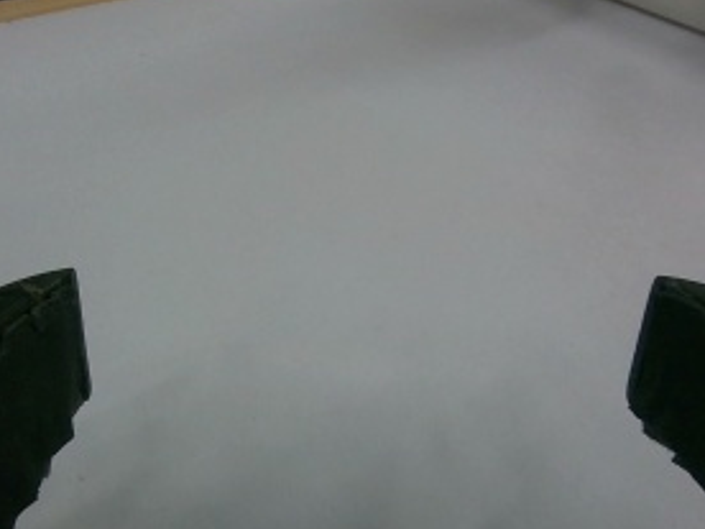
d_depth(the spot at pixel (254, 149), the spot at pixel (374, 476)) (cm)	10.3
the spot at pixel (39, 371) z-depth (cm)	7.3
the spot at pixel (489, 169) vs the spot at pixel (180, 412) nearer	spot at pixel (180, 412)
the spot at pixel (478, 468) depth (cm)	15.5
